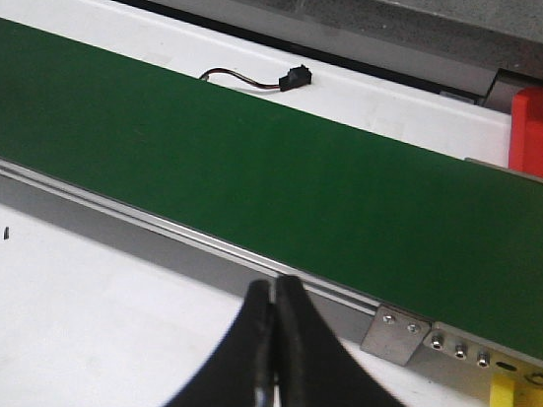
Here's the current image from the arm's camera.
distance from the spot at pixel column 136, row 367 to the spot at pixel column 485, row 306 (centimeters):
23.8
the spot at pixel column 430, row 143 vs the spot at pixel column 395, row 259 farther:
spot at pixel column 430, row 143
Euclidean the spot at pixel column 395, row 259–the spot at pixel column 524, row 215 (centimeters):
11.1
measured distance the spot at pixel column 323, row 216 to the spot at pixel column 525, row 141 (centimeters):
28.9
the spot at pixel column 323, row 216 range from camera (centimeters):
35.1
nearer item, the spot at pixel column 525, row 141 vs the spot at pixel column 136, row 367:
spot at pixel column 136, row 367
